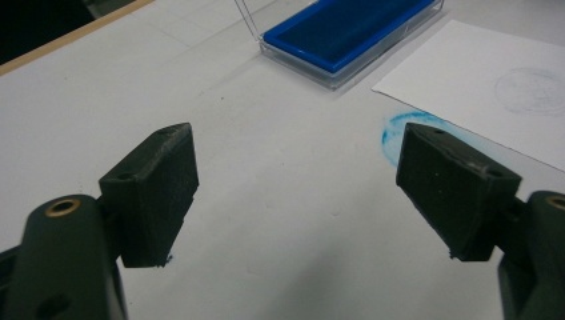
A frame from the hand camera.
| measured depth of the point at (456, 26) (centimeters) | 23 |
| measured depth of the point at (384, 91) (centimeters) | 20 |
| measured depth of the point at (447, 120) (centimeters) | 18 |
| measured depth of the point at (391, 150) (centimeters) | 17 |
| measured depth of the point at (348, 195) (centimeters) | 16 |
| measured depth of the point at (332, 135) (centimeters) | 18 |
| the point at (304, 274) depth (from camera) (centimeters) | 13 |
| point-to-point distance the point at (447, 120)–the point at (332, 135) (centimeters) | 7 |
